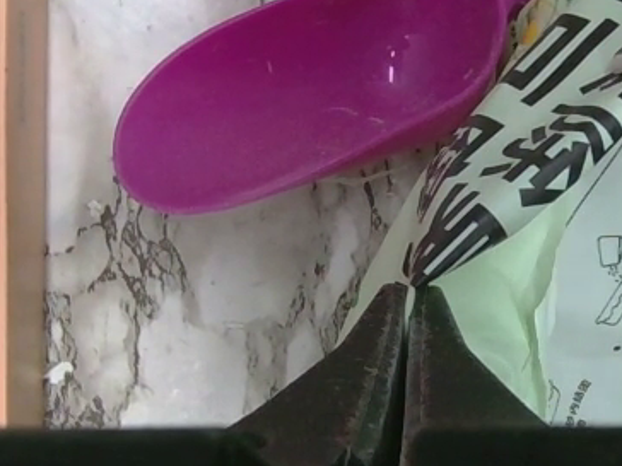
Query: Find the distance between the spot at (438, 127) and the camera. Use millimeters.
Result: 216 millimeters
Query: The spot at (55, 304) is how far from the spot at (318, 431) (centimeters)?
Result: 19.8 centimeters
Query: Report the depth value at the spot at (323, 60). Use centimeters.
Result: 24.1 centimeters
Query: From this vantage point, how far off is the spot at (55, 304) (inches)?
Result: 10.2 inches
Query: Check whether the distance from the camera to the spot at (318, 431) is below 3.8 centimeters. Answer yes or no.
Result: no
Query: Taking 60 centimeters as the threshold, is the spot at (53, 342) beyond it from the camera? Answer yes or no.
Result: no
